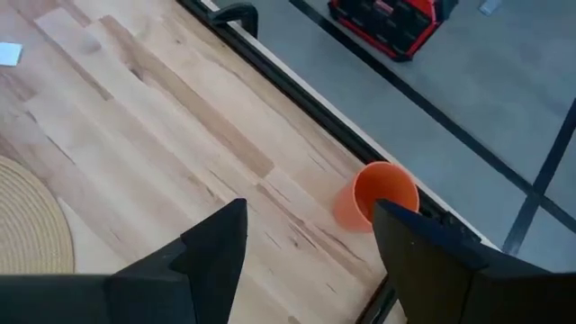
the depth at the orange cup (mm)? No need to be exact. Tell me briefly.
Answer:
359 mm from the camera.
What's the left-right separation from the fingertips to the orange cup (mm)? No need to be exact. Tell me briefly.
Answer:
For the orange cup: 107 mm to the right.
